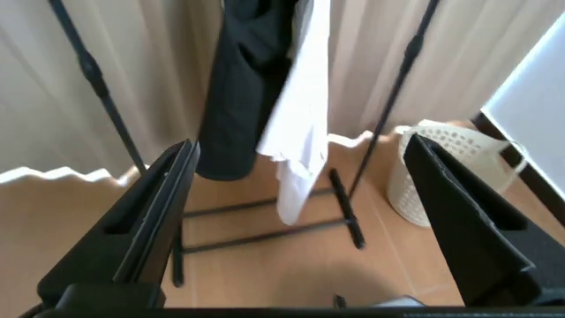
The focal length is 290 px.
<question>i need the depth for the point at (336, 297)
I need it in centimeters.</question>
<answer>103.9 centimeters</answer>
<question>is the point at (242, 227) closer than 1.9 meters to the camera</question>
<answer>yep</answer>
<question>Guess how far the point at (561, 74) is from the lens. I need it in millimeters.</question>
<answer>1157 millimeters</answer>
